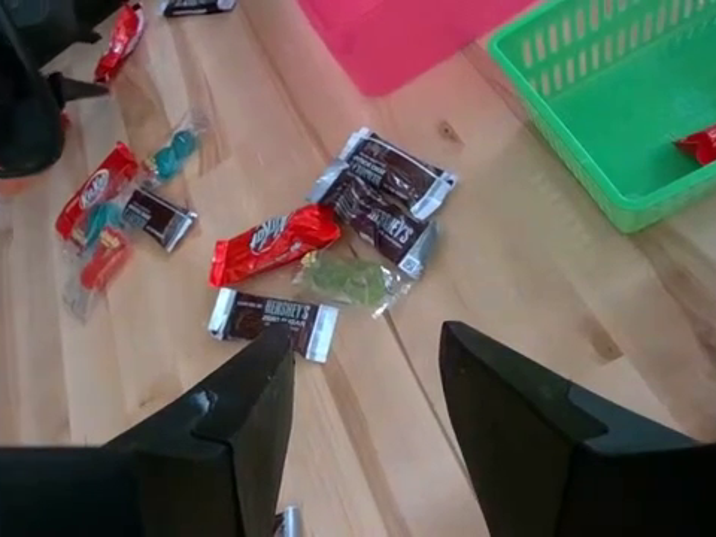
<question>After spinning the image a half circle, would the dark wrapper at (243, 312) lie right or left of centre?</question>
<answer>right</answer>
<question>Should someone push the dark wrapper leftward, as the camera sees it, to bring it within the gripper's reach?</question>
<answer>no</answer>
